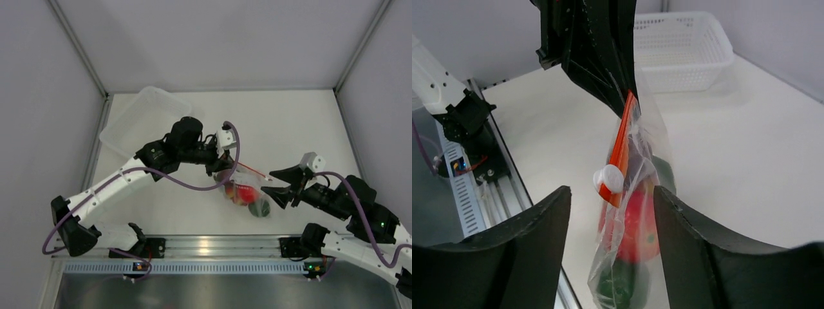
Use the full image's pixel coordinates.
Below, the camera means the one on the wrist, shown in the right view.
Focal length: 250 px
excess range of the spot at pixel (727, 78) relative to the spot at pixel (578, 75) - 45 cm.
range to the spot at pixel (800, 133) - 56 cm.
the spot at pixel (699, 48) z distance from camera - 74 cm.
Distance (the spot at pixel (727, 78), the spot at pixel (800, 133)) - 24 cm.
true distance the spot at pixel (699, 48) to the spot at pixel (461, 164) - 70 cm.
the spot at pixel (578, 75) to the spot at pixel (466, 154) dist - 44 cm.
